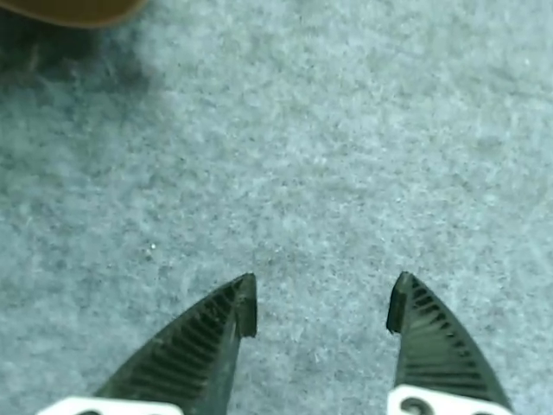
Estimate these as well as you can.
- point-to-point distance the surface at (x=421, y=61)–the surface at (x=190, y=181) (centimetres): 9.9
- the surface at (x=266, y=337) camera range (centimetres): 13.0
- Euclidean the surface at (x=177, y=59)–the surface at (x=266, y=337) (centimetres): 10.1
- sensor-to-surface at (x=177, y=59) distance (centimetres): 13.7
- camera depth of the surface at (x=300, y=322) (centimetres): 13.2
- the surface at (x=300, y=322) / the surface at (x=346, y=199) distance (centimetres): 4.6
